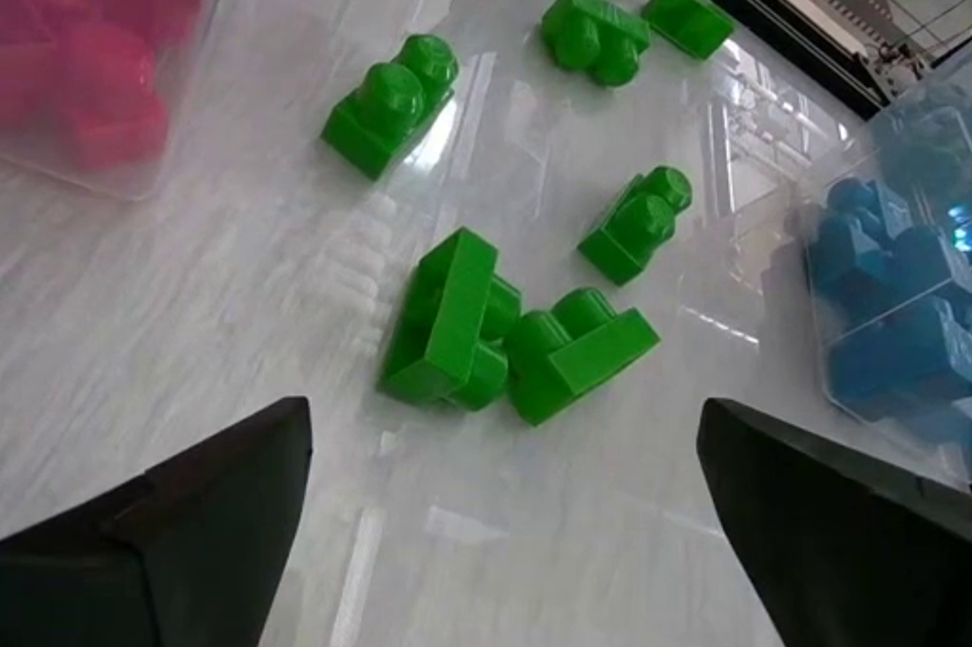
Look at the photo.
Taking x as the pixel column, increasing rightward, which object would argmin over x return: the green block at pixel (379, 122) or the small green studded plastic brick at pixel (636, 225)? The green block.
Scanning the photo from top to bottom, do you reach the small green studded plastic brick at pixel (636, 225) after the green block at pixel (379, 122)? Yes.
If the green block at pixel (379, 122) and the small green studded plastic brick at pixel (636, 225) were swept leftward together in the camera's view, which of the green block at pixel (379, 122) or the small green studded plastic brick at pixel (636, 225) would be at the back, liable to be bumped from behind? The small green studded plastic brick.
